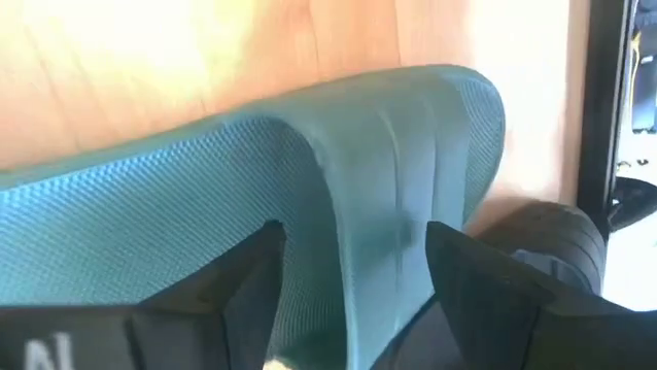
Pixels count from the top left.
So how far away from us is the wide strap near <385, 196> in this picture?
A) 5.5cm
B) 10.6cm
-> B
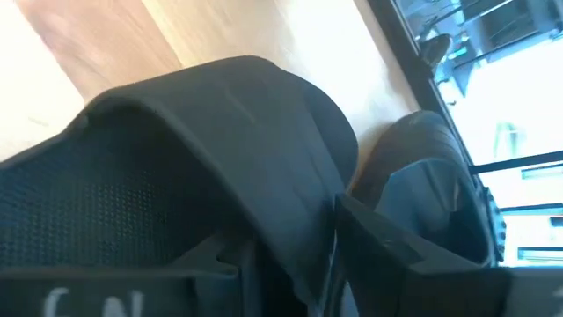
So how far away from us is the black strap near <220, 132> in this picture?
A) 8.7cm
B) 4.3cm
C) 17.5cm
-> A
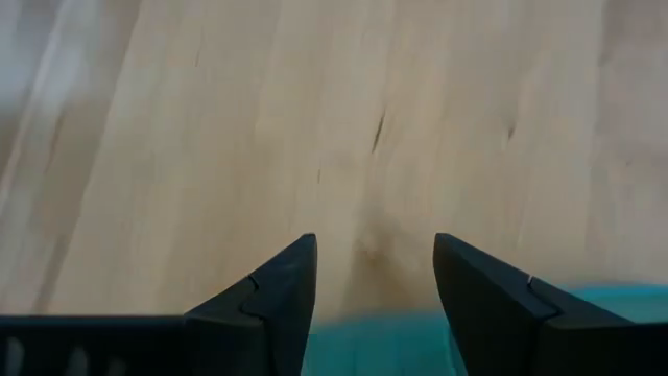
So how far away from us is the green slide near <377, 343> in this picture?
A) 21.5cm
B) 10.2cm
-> A
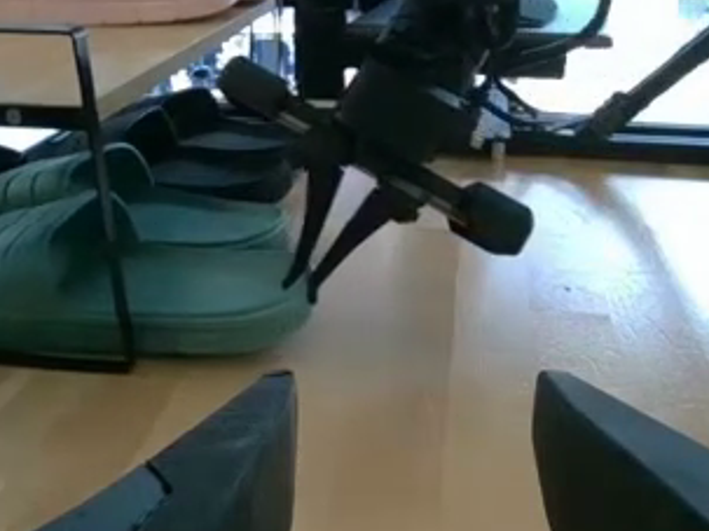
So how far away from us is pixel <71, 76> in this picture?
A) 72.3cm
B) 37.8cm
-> B
